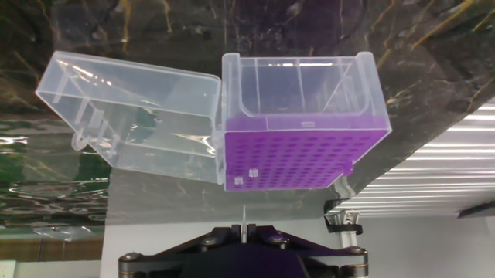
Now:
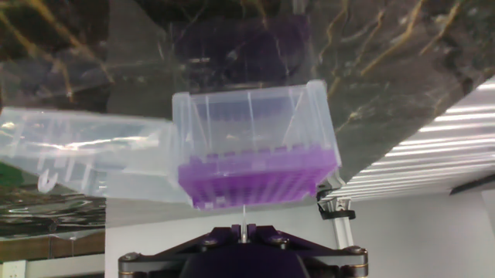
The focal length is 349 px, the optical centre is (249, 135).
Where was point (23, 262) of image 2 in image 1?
[13, 263]
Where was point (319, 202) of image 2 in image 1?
[326, 215]
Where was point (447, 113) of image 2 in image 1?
[479, 110]
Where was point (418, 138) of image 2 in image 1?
[442, 140]
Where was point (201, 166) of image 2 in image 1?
[250, 120]
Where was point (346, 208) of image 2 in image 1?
[354, 222]
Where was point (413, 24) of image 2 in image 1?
out of view
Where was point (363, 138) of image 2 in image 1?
[391, 134]
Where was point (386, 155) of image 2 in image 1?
[407, 159]
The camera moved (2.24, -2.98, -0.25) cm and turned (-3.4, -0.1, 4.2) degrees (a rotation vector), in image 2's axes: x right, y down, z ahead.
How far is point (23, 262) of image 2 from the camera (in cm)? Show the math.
Match in image 1: (13, 263)
Lens distortion: small
Corrected for the turn = (13, 263) rotated by (3.4, 0.1, -4.2) degrees = (28, 256)
Disparity in y = 256 - 262 = -6 px, too small to triangulate
Depth by eye: about 145.3 cm
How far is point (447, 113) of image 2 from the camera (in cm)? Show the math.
Match in image 1: (479, 110)
Lens distortion: small
Corrected for the turn = (479, 110) rotated by (3.4, 0.1, -4.2) degrees = (478, 72)
Disparity in y = 72 - 113 = -41 px
Pixels from centre = 72 - 135 = -63 px
Depth = (focal length * move down - pixels from centre * move ahead) / disparity = (349 * (-2.98) - (-63) * (-0.25)) / (-41) = (-1040.02 - 15.75) / (-41) = -1055.77 / (-41) = 25.8 cm
